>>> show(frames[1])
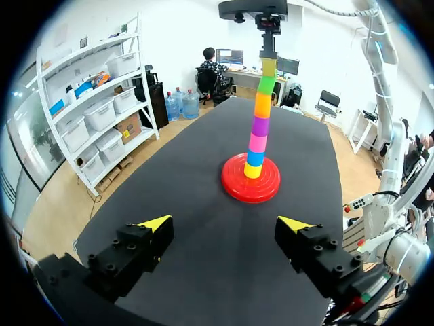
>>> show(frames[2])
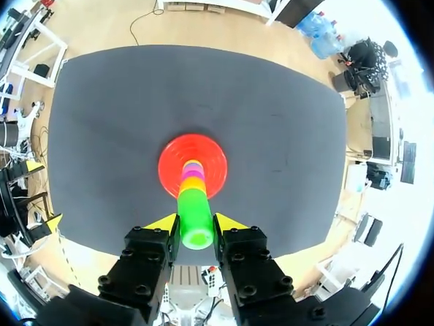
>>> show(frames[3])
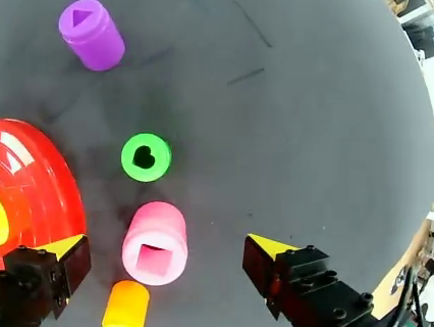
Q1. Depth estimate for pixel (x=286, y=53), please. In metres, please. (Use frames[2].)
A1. 1.11 meters

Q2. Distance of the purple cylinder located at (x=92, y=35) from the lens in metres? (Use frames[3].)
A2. 0.09 meters

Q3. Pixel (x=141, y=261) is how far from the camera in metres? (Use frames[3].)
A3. 0.10 meters

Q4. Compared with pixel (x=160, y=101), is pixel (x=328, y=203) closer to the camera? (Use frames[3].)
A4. No

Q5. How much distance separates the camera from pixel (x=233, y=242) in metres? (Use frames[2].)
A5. 0.08 meters

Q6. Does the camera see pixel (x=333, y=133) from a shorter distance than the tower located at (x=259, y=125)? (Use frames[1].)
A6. No

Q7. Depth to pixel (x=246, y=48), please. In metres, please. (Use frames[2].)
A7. 1.05 meters

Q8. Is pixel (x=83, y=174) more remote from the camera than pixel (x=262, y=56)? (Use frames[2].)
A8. No

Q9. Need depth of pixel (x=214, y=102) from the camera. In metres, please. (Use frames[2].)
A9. 0.38 meters

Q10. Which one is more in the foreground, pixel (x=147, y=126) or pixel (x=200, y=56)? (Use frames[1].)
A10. Pixel (x=147, y=126)

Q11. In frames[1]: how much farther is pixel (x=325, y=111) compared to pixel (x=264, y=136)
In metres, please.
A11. 1.16 meters

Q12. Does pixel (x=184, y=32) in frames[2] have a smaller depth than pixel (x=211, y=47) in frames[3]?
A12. No

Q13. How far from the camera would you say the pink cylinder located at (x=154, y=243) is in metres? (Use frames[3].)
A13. 0.10 meters

